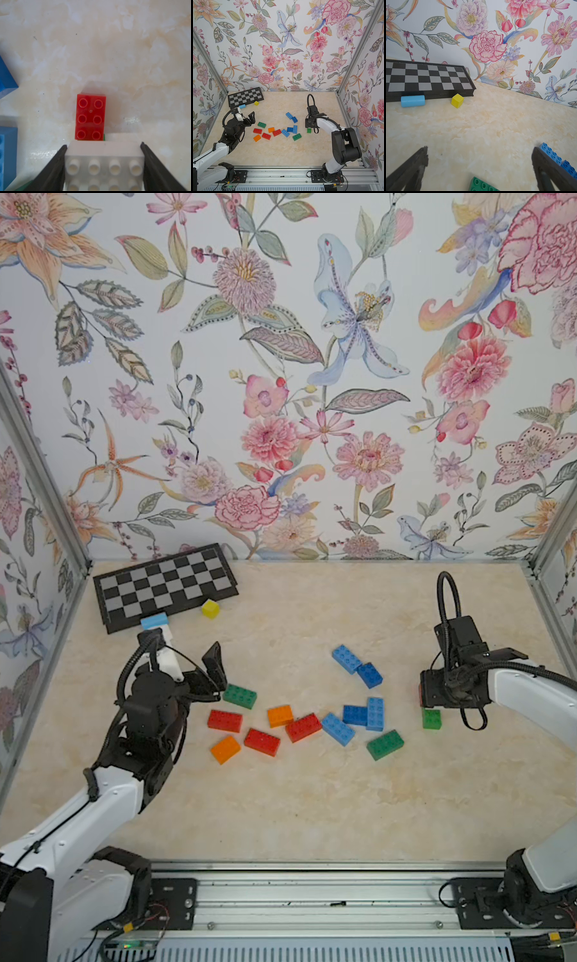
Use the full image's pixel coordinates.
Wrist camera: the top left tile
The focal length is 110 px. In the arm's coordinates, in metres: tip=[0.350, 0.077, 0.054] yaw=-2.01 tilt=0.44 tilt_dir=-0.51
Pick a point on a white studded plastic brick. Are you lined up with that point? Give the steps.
White studded plastic brick: at (104, 158)
Spot straight below the gripper: (104, 153)
Offset right in the picture ≈ -0.001 m
Offset up in the picture ≈ 0.007 m (as if seen from straight overhead; perspective puts the point's pixel below the landing spot)
Picture right, in the arm's axes = (cos(yaw), sin(yaw)) = (cos(-2.01), sin(-2.01)) = (-0.425, -0.905)
Picture up, in the arm's axes = (-sin(yaw), cos(yaw)) = (0.905, -0.425)
Move = offset right × picture right + offset up × picture up = -0.001 × (-0.425, -0.905) + 0.007 × (0.905, -0.425) = (0.007, -0.002) m
Goal = tip + move = (0.350, 0.077) + (0.007, -0.002) = (0.357, 0.075) m
Length of the move = √(0.007² + (-0.002)²) = 0.007 m
Lined up (within 0.02 m)? 0.007 < 0.02, so yes
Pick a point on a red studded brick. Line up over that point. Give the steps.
Red studded brick: at (91, 117)
Spot straight below the gripper: (104, 153)
Offset right in the picture ≈ -0.014 m
Offset up in the picture ≈ 0.024 m
Picture right, in the arm's axes = (cos(yaw), sin(yaw)) = (cos(-2.01), sin(-2.01)) = (-0.425, -0.905)
Picture up, in the arm's axes = (-sin(yaw), cos(yaw)) = (0.905, -0.425)
Move = offset right × picture right + offset up × picture up = -0.014 × (-0.425, -0.905) + 0.024 × (0.905, -0.425) = (0.028, 0.002) m
Goal = tip + move = (0.350, 0.077) + (0.028, 0.002) = (0.378, 0.079) m
Length of the move = √(0.028² + 0.002²) = 0.028 m
Lined up before the move (within 0.02 m)? 0.028 ≥ 0.02, so no
